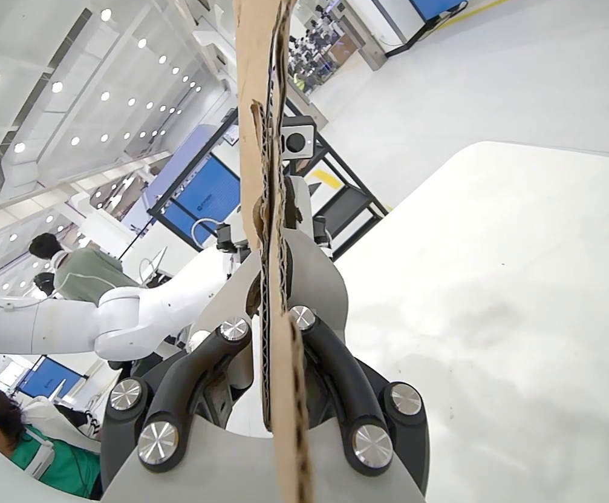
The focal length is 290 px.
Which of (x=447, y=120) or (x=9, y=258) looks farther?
(x=9, y=258)

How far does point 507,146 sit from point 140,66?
5793mm

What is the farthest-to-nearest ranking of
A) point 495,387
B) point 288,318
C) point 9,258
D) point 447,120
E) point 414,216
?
point 9,258
point 447,120
point 414,216
point 495,387
point 288,318

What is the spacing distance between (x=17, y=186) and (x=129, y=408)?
19.060 ft

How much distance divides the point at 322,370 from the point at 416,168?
2.135 meters

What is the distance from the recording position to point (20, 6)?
2316 mm

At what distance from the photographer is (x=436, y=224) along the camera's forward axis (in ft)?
1.698

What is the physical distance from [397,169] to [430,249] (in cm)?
185.6

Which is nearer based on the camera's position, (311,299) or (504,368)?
(311,299)

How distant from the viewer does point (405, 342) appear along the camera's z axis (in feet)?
1.370

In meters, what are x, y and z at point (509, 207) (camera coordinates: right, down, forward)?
(0.295, -0.063, 0.428)

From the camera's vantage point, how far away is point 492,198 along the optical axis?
0.462m

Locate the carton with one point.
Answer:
[257, 145]

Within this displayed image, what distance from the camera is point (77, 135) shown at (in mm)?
4281

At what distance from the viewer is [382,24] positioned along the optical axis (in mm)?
3731

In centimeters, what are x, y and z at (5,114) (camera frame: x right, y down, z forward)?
(-360.9, -165.3, 297.9)

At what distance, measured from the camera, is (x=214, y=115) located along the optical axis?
5304 mm

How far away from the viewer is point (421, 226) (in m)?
0.547
